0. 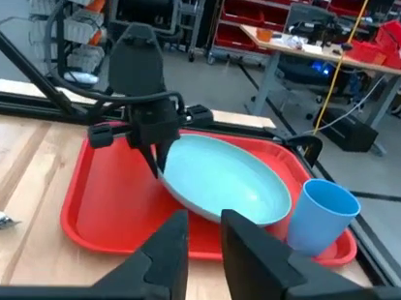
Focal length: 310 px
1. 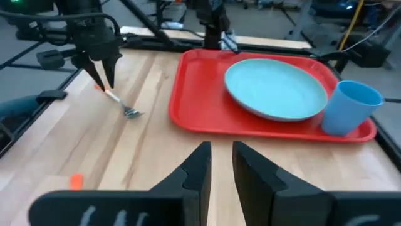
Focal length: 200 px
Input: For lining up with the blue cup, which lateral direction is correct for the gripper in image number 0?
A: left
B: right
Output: B: right
